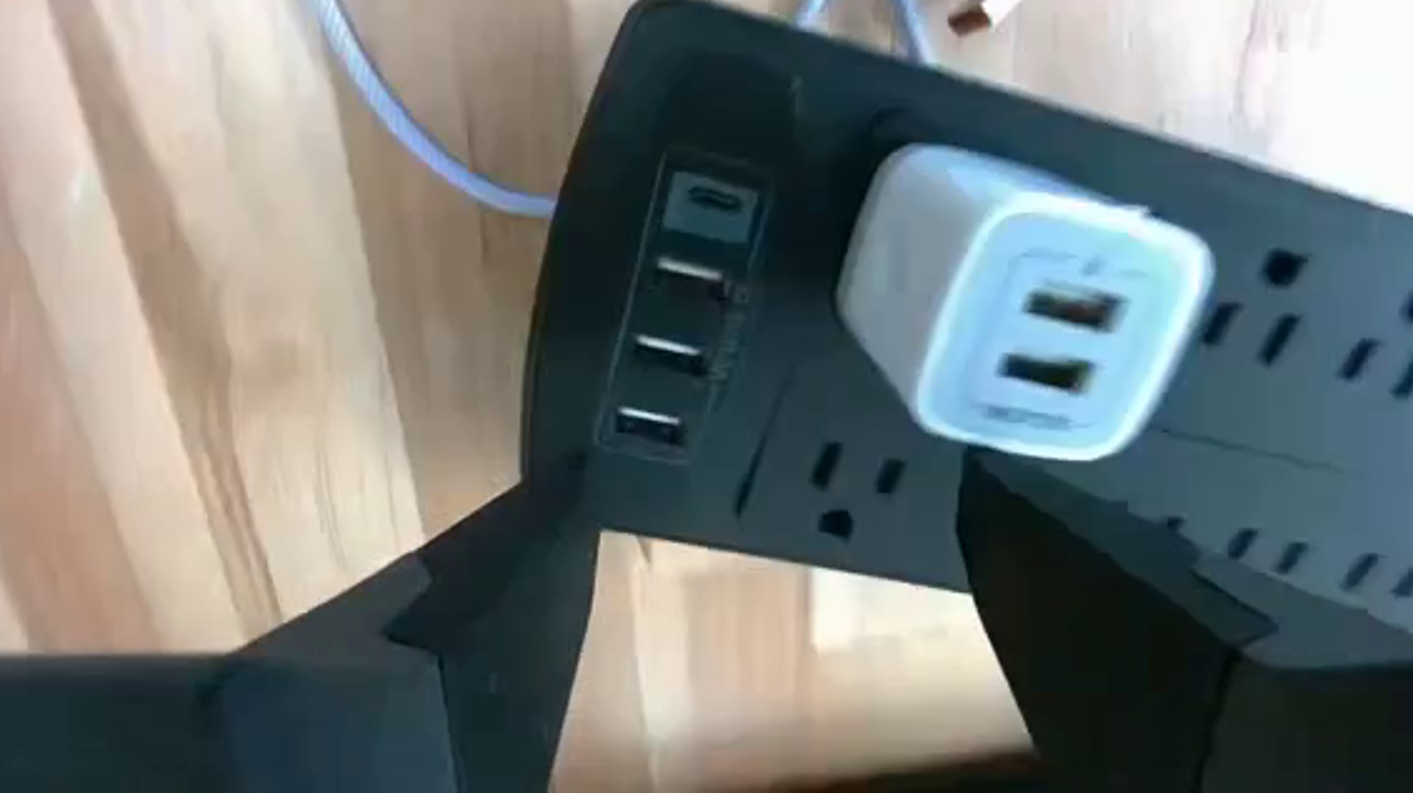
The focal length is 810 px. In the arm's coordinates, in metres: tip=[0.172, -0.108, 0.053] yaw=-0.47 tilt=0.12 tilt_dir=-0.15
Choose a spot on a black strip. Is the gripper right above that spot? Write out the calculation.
Black strip: at (1309, 393)
Spot straight below the gripper: (758, 415)
Offset right in the picture ≈ 0.097 m
Offset up in the picture ≈ 0.000 m
Picture right, in the arm's axes = (cos(yaw), sin(yaw)) = (cos(-0.47), sin(-0.47)) = (0.892, -0.453)
Picture up, in the arm's axes = (-sin(yaw), cos(yaw)) = (0.453, 0.892)
Move = offset right × picture right + offset up × picture up = 0.097 × (0.892, -0.453) + 0.000 × (0.453, 0.892) = (0.087, -0.044) m
Target = tip + move = (0.172, -0.108) + (0.087, -0.044) = (0.259, -0.152) m
Distance to move = √(0.087² + (-0.044)²) = 0.097 m
Lined up (within 0.02 m)? 0.097 ≥ 0.02, so no
